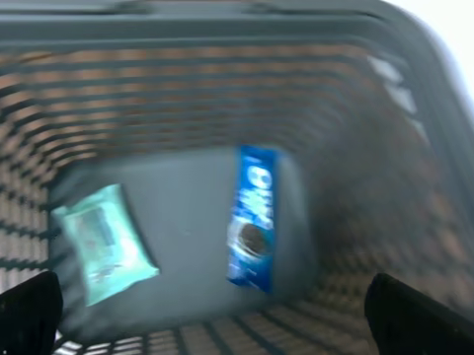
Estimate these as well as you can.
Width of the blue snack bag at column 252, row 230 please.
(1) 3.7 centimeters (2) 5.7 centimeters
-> (2) 5.7 centimeters
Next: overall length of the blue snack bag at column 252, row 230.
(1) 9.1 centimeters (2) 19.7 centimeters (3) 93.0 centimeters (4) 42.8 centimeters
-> (2) 19.7 centimeters
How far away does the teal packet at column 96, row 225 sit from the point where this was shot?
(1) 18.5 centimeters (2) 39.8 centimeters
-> (2) 39.8 centimeters
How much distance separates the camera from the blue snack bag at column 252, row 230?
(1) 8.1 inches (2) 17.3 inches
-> (2) 17.3 inches
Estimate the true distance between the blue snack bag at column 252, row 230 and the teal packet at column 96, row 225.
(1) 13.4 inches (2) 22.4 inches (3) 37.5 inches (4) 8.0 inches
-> (4) 8.0 inches
